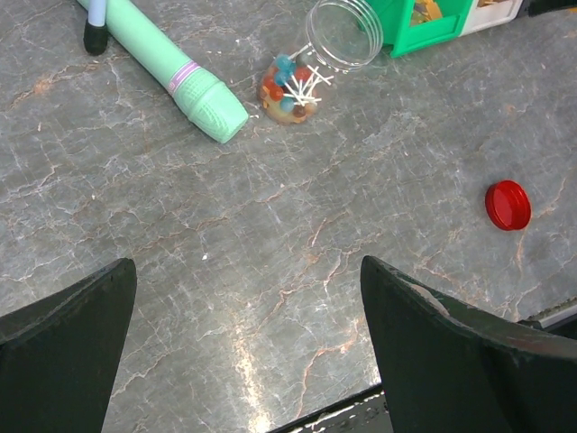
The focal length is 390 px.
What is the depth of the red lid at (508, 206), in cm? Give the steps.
Actual span ~ 6.3 cm
Edges: (498, 182), (517, 229)
Span in pixels = sqrt((517 - 498)**2 + (229 - 182)**2) = 51 px
Distance = focal length * actual span / span in pixels = 390 * 6.3 / 51 = 48.2 cm
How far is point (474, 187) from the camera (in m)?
0.481
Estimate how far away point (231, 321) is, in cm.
34.3
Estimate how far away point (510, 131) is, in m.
0.528
